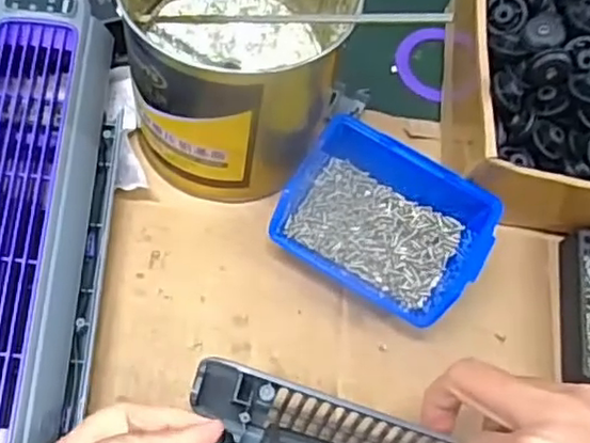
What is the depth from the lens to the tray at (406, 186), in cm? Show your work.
Edges: (294, 174), (477, 277)
Real size parallel to the image plane ≈ 12.5 cm
Size in the image = √((477 - 294)² + (277 - 174)²) = 210 px
Focal length ≈ 680 px
Depth = focal length × real size / size in the image = 680 × 12.5 / 210 = 40.5 cm
